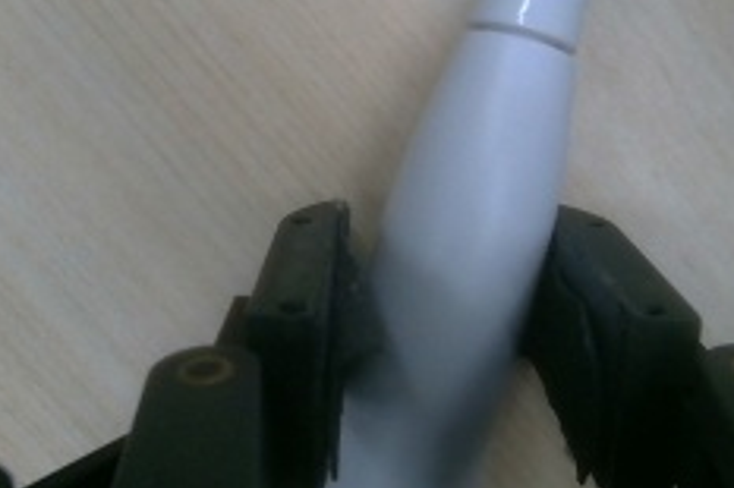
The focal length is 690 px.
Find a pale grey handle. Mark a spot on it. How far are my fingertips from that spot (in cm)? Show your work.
Where the fingertips would meet: pixel (431, 250), depth ≈ 11.2 cm
Pale grey handle: pixel (480, 196), depth ≈ 8.4 cm
Ahead = object depth − fingertip depth = 8.4 − 11.2 = -2.8 cm
Right of the fingertips ≈ 0.4 cm
Down from the fingertips ≈ -0.8 cm
Distance = √(ahead² + right² + down²) = √((-2.8)² + 0.4² + (-0.8)²) = 2.9 cm
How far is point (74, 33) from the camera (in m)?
0.113
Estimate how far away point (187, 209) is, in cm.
11.6
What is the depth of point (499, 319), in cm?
8.7
